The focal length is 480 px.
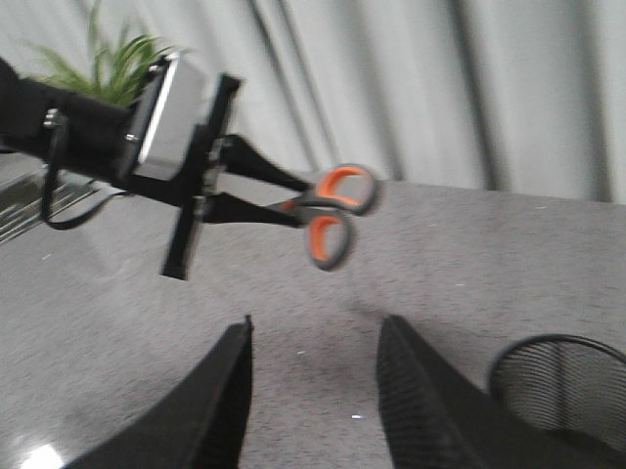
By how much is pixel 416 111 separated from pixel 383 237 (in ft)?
0.64

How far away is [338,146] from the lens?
0.82m

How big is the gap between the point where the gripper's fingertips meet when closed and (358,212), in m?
0.23

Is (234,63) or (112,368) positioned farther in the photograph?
(234,63)

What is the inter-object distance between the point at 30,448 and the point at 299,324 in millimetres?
306

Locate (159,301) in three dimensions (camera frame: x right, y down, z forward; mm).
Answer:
(-221, 109, 678)

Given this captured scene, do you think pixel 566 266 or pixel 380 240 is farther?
pixel 380 240

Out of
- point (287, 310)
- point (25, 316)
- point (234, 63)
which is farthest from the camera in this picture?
point (234, 63)

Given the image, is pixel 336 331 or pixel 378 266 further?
pixel 378 266

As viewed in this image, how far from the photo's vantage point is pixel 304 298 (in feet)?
1.92

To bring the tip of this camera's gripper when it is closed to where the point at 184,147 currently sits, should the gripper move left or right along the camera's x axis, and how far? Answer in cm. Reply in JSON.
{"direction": "left", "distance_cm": 8.0}

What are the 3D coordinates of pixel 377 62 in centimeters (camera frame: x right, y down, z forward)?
(8.9, -24.0, 70.9)

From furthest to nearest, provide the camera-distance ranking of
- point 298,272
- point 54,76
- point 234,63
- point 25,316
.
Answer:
1. point 54,76
2. point 234,63
3. point 25,316
4. point 298,272

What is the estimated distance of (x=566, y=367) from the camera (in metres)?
0.32

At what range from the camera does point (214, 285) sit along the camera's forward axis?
2.202ft

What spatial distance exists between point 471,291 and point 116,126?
1.242 feet

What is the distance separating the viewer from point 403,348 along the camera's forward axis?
0.310 ft

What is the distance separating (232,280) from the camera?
667 mm

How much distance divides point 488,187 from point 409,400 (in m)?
0.65

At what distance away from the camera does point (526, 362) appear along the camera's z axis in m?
0.32

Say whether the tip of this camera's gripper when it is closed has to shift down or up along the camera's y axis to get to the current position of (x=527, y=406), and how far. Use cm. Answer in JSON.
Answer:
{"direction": "down", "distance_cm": 9.5}

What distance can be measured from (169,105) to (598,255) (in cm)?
45.3

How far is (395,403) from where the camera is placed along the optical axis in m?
0.10

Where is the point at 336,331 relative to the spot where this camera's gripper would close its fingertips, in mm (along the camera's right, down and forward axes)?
(21, 85, 402)

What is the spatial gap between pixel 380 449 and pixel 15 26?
160.1 centimetres

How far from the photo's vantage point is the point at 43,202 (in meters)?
0.33

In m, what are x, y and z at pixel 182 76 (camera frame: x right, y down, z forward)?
(-0.077, -0.084, 0.274)
